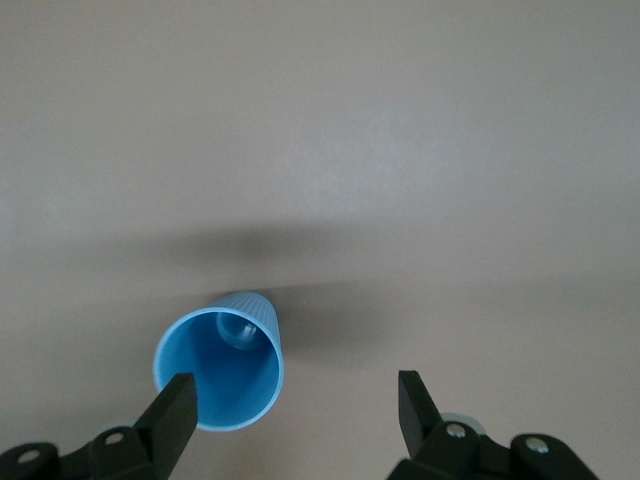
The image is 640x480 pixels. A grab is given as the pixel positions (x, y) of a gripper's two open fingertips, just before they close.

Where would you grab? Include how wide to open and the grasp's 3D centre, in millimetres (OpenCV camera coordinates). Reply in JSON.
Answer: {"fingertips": [[186, 296], [202, 410]], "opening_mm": 90, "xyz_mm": [-96, 85, 290]}

